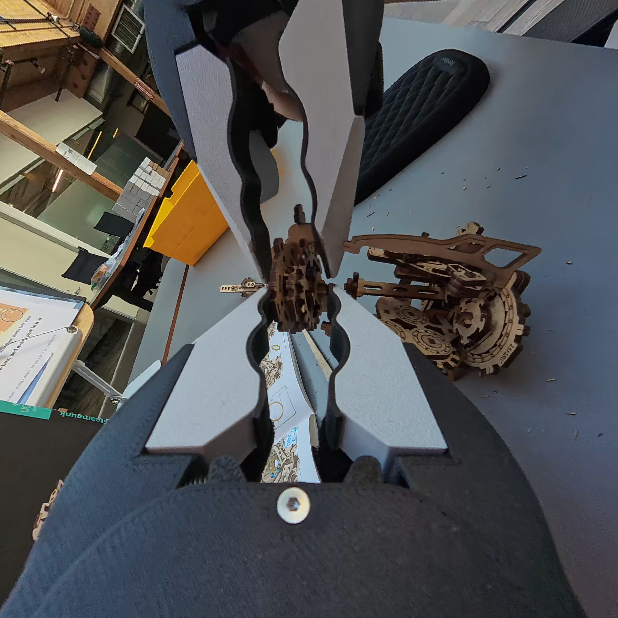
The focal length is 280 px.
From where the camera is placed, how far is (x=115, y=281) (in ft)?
7.064

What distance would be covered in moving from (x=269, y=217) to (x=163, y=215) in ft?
1.169

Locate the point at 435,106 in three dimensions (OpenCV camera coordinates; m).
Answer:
(0.108, -0.174, 0.243)

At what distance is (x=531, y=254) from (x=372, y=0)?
0.107 meters

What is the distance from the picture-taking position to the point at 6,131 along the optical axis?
10.890 feet

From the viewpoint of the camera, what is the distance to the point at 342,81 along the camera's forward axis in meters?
0.101

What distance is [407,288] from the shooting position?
6.04 inches

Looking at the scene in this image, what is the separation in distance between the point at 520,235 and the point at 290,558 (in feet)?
0.639

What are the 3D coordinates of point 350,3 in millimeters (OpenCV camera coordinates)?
(14, -102, 94)

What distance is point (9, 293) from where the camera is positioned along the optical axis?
15.49 inches

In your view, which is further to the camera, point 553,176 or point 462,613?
point 553,176

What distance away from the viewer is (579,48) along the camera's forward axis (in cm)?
19.6

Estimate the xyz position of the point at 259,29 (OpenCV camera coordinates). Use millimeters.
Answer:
(-21, -119, 118)

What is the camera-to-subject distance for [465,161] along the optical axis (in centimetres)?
21.9

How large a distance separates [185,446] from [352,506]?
0.039m

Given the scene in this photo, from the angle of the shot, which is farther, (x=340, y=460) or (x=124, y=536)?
(x=340, y=460)

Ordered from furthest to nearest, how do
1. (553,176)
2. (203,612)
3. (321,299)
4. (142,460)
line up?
1. (553,176)
2. (321,299)
3. (142,460)
4. (203,612)

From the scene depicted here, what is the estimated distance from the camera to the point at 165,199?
67.8 centimetres

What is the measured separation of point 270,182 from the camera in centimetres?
15.8

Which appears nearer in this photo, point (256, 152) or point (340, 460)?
point (256, 152)

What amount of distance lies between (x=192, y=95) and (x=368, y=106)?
76mm

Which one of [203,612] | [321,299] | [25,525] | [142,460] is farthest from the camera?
[25,525]

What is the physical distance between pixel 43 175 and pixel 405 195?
274.96 inches
